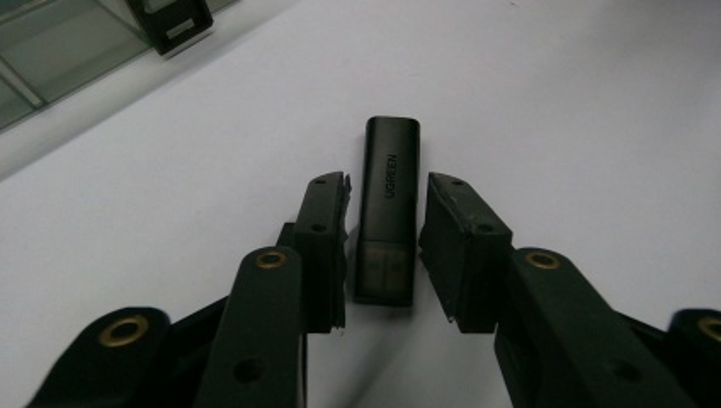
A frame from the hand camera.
How far is the USB stick from me, looking through this camera, in cm?
about 10 cm
Does the USB stick fit in 2.7 cm of space side to side? Reply YES or NO.
YES
